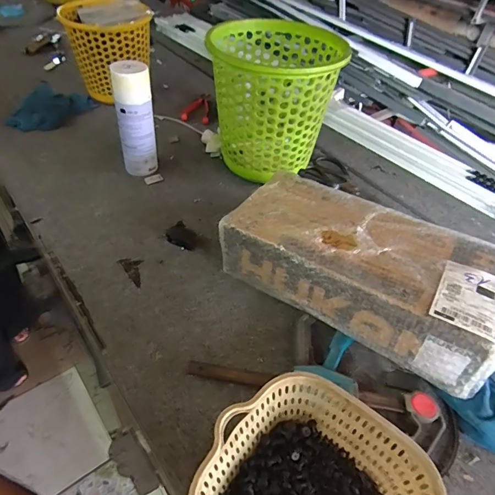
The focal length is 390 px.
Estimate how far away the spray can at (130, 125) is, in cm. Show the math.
Endpoints: (127, 60), (144, 176)
True size: about 21.8 cm
Size in pixels = sqrt((144 - 127)^2 + (176 - 60)^2) = 117 px
Distance from the camera = focal length * true size / size in pixels = 390 * 21.8 / 117 = 72.7 cm
